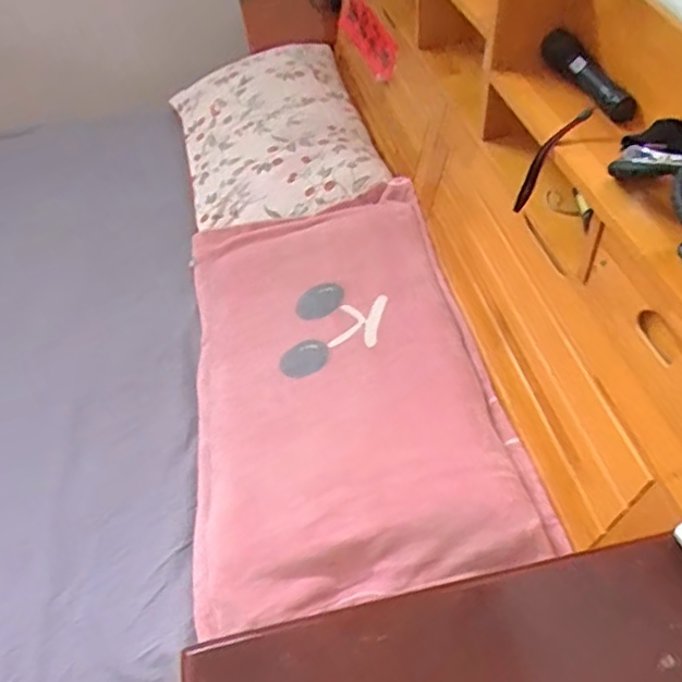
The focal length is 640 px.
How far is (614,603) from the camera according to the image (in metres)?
0.518

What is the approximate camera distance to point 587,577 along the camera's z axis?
1.752 ft

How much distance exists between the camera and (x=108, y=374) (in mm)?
1167

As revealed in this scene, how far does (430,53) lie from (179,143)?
3.024 feet

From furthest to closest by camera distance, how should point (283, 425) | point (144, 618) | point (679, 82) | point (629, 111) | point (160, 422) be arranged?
point (160, 422), point (283, 425), point (144, 618), point (629, 111), point (679, 82)

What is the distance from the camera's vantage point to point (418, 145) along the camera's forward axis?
122.5cm

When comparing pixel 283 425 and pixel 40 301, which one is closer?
pixel 283 425

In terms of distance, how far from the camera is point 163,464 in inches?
40.48

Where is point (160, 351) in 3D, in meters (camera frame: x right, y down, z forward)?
(-0.318, 0.018, 1.137)

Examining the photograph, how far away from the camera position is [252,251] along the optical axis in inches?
48.58

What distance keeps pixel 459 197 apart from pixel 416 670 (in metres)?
0.768

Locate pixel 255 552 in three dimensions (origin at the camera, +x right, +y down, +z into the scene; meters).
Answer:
(-0.105, 0.261, 0.793)

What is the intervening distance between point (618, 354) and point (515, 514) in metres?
0.230

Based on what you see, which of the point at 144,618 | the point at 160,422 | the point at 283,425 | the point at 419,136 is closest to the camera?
the point at 144,618

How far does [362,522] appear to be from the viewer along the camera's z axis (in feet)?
2.603

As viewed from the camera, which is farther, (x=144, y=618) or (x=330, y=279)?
(x=330, y=279)

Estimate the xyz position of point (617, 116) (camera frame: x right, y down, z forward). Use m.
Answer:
(0.324, -0.264, 0.755)

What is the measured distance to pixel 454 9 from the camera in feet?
3.665

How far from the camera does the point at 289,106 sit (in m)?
1.491

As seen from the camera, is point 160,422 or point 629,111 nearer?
point 629,111

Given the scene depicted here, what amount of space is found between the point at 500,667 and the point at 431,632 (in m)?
0.057

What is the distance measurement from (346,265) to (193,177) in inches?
21.18

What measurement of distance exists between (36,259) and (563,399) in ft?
3.414
